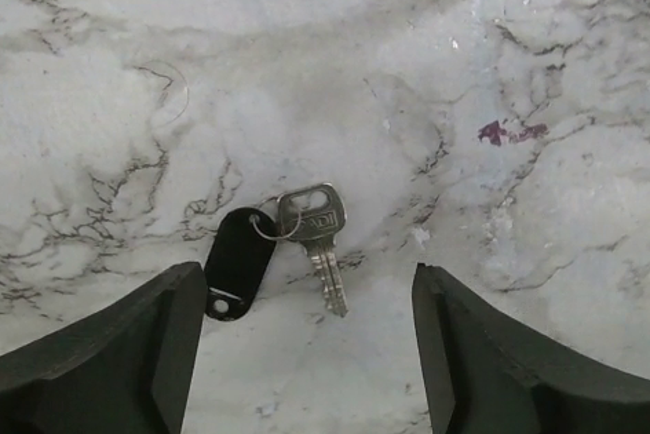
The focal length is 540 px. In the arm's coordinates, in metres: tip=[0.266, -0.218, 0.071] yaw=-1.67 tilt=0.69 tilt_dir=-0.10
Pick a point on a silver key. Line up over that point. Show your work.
Silver key: at (310, 212)
Going straight down, the gripper lands at: (314, 232)
Gap right in the image ≈ -0.002 m
Gap up in the image ≈ 0.007 m
Image right, in the arm's axes = (cos(yaw), sin(yaw)) = (cos(-1.67), sin(-1.67)) = (-0.099, -0.995)
Image up, in the arm's axes = (-sin(yaw), cos(yaw)) = (0.995, -0.099)
Move = gap right × image right + gap up × image up = -0.002 × (-0.099, -0.995) + 0.007 × (0.995, -0.099) = (0.007, 0.001) m
Target = tip + move = (0.266, -0.218) + (0.007, 0.001) = (0.273, -0.217) m
Distance to move = √(0.007² + 0.001²) = 0.007 m
Lined up before the move (within 0.02 m)? 0.007 < 0.02, so yes
